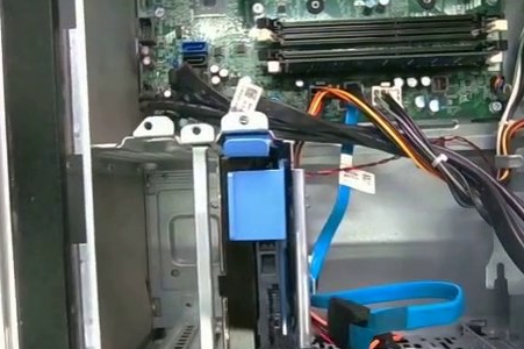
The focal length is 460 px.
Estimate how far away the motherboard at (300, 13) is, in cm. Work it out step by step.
Physical size: about 24.2 cm
Endpoints: (140, 13), (500, 13)
Size in pixels = 500 - 140 = 360 px
Depth = focal length * physical size / size in pixels = 460 * 24.2 / 360 = 30.9 cm
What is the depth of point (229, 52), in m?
0.31
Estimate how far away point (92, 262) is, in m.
0.17
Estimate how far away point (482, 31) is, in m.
0.30
